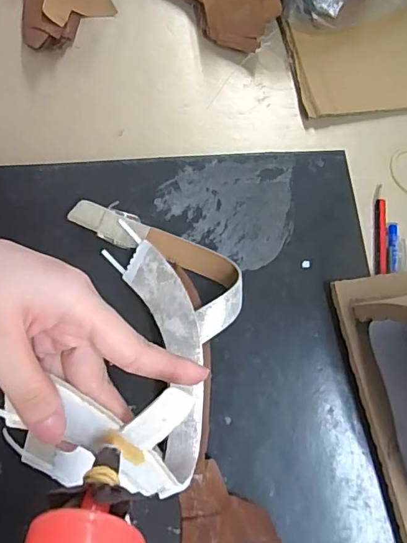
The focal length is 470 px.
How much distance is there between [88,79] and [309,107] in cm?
19.5

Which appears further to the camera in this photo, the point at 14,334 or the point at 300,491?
the point at 300,491

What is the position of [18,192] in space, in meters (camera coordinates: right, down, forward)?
(-0.139, -0.062, 0.342)

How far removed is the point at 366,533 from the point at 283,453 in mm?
61

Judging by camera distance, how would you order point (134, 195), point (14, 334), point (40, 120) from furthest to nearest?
1. point (40, 120)
2. point (134, 195)
3. point (14, 334)

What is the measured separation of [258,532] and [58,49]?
0.40 m

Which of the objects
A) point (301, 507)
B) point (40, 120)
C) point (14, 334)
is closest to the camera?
point (14, 334)

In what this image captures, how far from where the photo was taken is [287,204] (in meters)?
0.35

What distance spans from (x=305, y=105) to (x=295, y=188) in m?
0.08

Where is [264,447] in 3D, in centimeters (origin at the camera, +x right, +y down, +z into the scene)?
(3.7, 10.6, 32.0)

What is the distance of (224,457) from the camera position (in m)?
0.32

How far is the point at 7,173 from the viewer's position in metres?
0.35

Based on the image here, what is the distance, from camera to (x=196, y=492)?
1.016 ft

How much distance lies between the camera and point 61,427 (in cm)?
22.6

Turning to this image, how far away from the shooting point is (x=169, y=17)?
40.8 cm

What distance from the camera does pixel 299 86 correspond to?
387 millimetres

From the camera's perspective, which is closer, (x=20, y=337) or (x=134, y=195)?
(x=20, y=337)

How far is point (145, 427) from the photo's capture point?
8.95 inches

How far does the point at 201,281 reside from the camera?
1.111 feet

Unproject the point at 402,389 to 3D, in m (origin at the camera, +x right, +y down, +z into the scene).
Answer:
(0.124, 0.069, 0.318)

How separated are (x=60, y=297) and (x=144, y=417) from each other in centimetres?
6.6

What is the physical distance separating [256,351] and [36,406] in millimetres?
158

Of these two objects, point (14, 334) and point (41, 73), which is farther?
point (41, 73)
